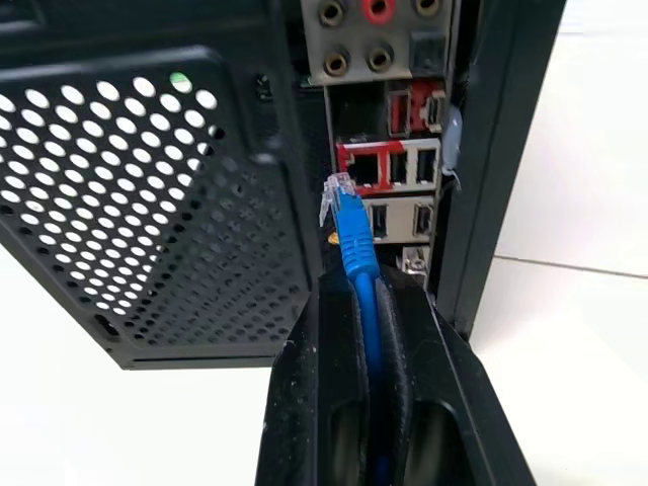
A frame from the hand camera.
<question>Point to a port, then give the depth in centimeters.</question>
<answer>x=362, y=168, 13.0 centimetres</answer>
<question>distance from camera to the point at x=263, y=298?</question>
<answer>Around 17.9 centimetres.</answer>
<question>Quick one: the point at x=371, y=150 nearer the lens than the point at x=63, y=262? Answer yes or no.</question>
<answer>yes</answer>
